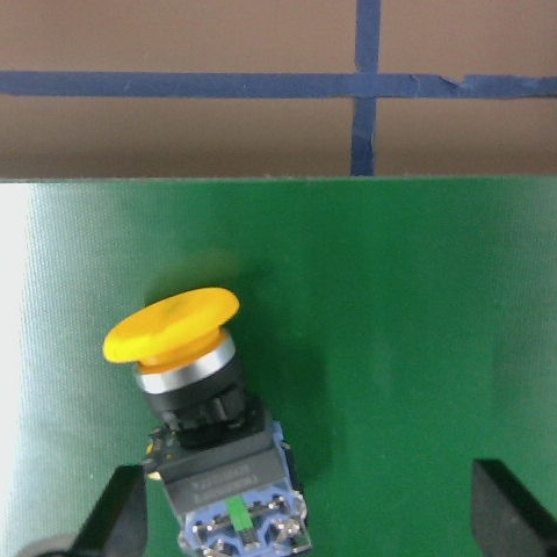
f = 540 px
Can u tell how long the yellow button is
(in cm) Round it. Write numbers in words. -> four centimetres
